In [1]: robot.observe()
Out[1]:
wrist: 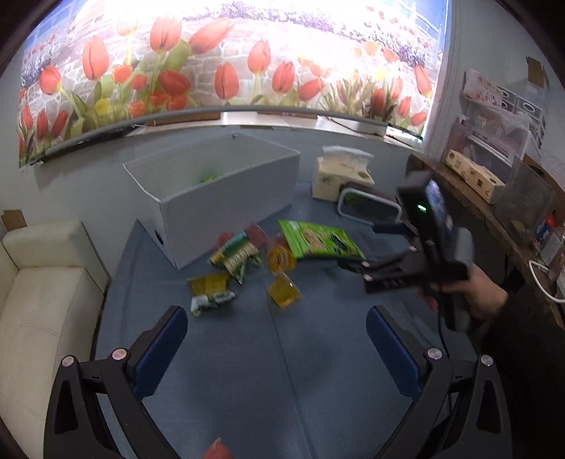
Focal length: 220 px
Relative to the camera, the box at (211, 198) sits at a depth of 285 mm.
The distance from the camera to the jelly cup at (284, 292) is 270 mm.
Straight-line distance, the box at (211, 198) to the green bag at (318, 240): 169 mm.
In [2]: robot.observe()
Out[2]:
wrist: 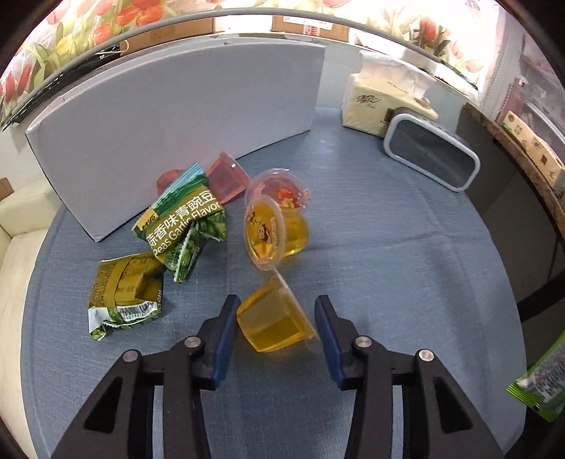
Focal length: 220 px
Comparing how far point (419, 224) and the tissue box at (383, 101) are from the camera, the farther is the tissue box at (383, 101).
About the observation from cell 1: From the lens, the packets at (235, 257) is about 294 mm away.
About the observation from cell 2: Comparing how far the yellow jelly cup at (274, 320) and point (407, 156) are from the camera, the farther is point (407, 156).
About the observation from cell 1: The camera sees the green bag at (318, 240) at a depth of 330 mm.
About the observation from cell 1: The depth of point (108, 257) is 695 mm.
